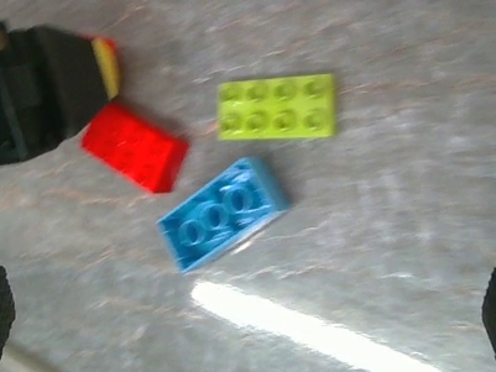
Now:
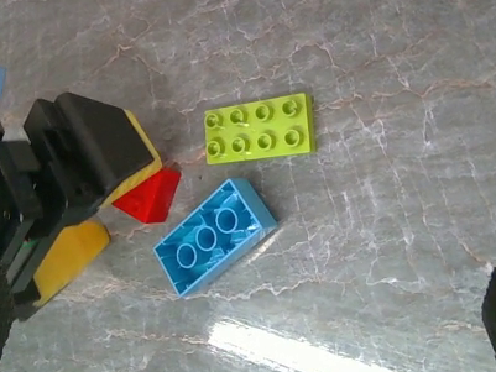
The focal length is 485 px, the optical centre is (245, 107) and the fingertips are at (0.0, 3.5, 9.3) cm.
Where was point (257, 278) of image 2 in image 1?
[263, 260]
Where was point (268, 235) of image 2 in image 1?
[278, 218]
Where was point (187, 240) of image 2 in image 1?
[193, 215]
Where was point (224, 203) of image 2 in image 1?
[234, 181]
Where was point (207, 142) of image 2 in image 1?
[220, 116]
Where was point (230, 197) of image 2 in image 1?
[242, 175]
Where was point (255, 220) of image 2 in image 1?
[266, 202]
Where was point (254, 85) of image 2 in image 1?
[274, 61]
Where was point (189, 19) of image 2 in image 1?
out of view
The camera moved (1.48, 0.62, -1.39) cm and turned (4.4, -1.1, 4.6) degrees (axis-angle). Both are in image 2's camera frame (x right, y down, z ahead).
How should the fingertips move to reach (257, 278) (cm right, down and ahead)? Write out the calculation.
Match in image 1: (263, 260)
Lens distortion: small
Without the rotation = (263, 260) rotated by (-4.4, 1.1, -4.6) degrees = (287, 300)
Disparity in x = 287 - 257 = 30 px
Pixels from centre = 287 - 245 = 42 px
Depth = (focal length · move right - pixels from centre · move ahead) / disparity = (485 · 1.48 - 42 · (-1.39)) / 30 = (717.8 - (-58.38)) / 30 = 776.18 / 30 = 25.9 cm
Right of the camera = (x - centre x) · depth / focal length = (257 - 245) · 25.9 / 485 = 0.6 cm
Down from the camera = (y - centre y) · depth / focal length = (278 - 107) · 25.9 / 485 = 9.1 cm
Offset = (right, down, depth) - fingertips = (0.6, 9.1, 25.9) - (0.0, 3.5, 9.3) = (0.6, 5.6, 16.6) cm
Between the fingers? no
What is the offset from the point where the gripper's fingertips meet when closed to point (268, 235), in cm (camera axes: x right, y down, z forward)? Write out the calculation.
Match in image 1: (278, 218)
Lens distortion: small
Without the rotation = (278, 218) rotated by (-4.4, 1.1, -4.6) degrees = (299, 255)
Disparity in x = 299 - 268 = 31 px
Pixels from centre = 299 - 245 = 54 px
Depth = (focal length · move right - pixels from centre · move ahead) / disparity = (485 · 1.48 - 54 · (-1.39)) / 31 = (717.8 - (-75.06)) / 31 = 792.86 / 31 = 25.6 cm
Right of the camera = (x - centre x) · depth / focal length = (268 - 245) · 25.6 / 485 = 1.2 cm
Down from the camera = (y - centre y) · depth / focal length = (235 - 107) · 25.6 / 485 = 6.8 cm
Offset = (right, down, depth) - fingertips = (1.2, 6.8, 25.6) - (0.0, 3.5, 9.3) = (1.2, 3.3, 16.3) cm
Between the fingers? no
